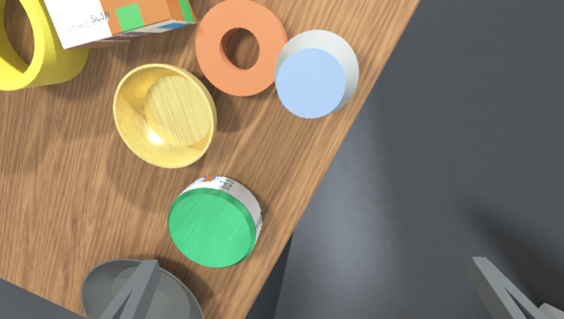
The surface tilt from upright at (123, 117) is 9°.
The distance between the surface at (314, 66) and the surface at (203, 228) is 203 mm.
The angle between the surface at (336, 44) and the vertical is 22°.
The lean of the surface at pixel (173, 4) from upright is 0°.
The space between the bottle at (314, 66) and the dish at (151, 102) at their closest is 67 mm.
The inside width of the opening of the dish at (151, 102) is 83 mm.
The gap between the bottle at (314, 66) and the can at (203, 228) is 107 mm.
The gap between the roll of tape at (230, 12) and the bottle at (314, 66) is 5 mm.
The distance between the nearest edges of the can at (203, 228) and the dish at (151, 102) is 22 mm.
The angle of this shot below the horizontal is 68°.
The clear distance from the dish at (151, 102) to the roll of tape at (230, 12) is 6 mm.
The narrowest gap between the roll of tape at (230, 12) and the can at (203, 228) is 81 mm.
